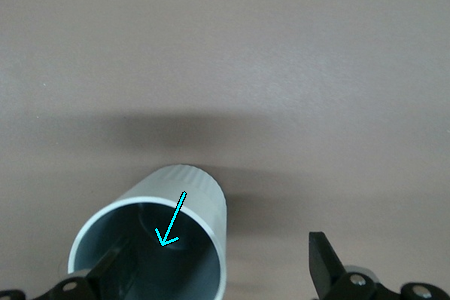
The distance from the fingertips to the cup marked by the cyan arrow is 9 centimetres.
